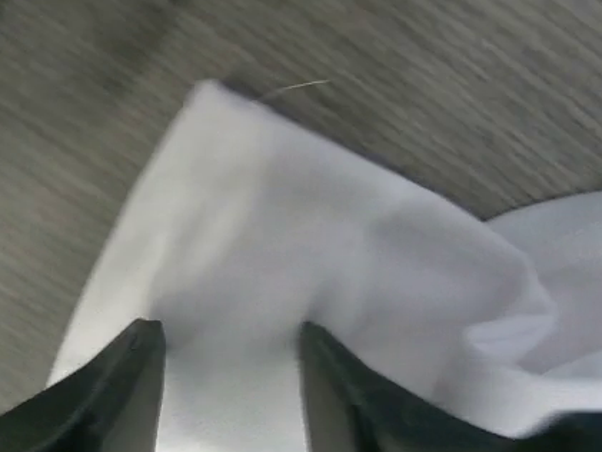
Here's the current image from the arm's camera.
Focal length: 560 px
Depth of the point at <315, 369> from the viewer? Roughly is fine. approx. 11 cm
How far away from the viewer does the point at <223, 305> sit? Roughly is fine. approx. 14 cm
I'd like the distance from the camera to the point at <248, 72>. Roughly is fine. approx. 13 cm
